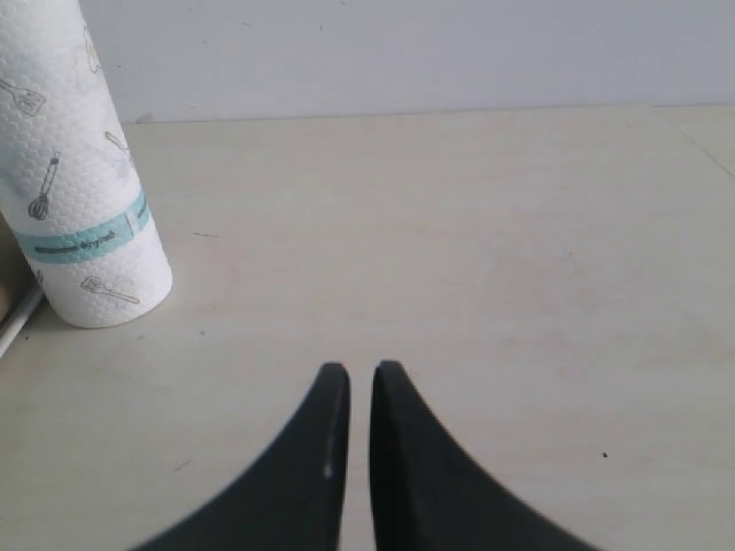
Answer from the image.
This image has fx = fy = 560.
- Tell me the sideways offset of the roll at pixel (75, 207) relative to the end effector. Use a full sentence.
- To be in line with the roll at pixel (75, 207), the fingertips should slide 6.5 inches to the left.
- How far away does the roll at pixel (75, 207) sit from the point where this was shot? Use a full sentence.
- By my estimate, the roll at pixel (75, 207) is 13.0 inches from the camera.
